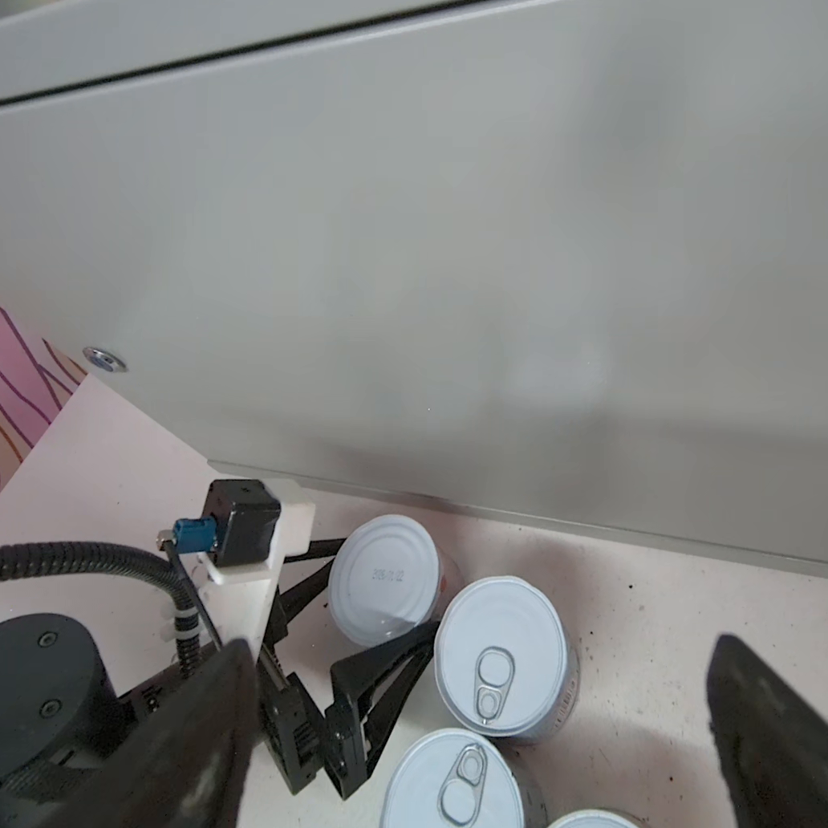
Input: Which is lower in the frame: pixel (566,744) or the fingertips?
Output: pixel (566,744)
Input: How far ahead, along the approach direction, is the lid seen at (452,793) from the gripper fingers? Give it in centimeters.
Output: 8.6 cm
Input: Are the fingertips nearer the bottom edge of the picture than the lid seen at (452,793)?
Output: no
